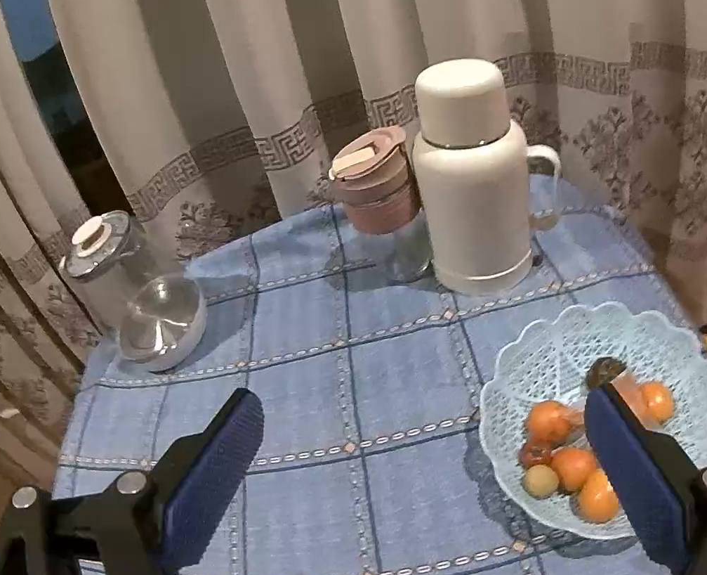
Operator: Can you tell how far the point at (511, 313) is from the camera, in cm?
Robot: around 44.2 centimetres
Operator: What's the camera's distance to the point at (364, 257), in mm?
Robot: around 578 millimetres
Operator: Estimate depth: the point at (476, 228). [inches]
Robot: around 16.6 inches
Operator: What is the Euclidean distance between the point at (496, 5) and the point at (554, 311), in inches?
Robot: around 16.3 inches
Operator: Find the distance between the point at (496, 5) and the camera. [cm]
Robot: around 47.3 centimetres
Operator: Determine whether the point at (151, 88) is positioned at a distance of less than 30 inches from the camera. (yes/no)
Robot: yes
